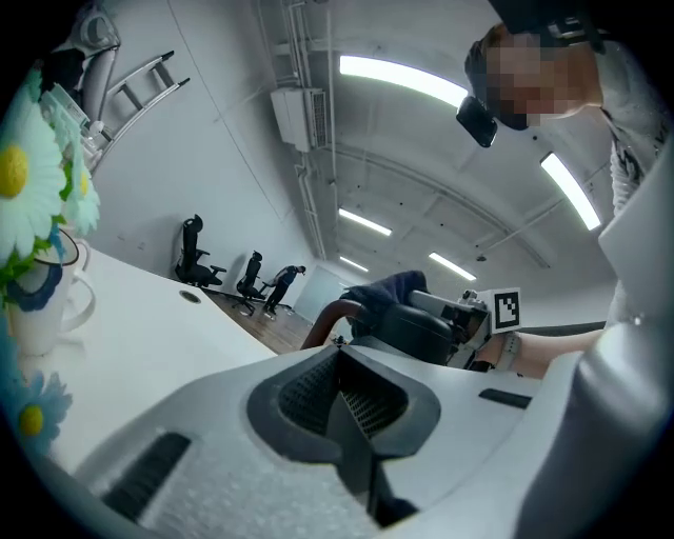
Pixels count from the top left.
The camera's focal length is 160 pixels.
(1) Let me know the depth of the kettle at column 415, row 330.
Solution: 0.15 metres.
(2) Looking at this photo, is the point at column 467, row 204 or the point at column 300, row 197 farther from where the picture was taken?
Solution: The point at column 300, row 197.
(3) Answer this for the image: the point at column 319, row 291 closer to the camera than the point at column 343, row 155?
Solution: No.
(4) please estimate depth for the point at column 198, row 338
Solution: 0.22 metres.
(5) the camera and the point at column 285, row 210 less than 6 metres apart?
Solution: Yes.
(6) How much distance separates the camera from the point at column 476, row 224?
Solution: 2.53 metres.
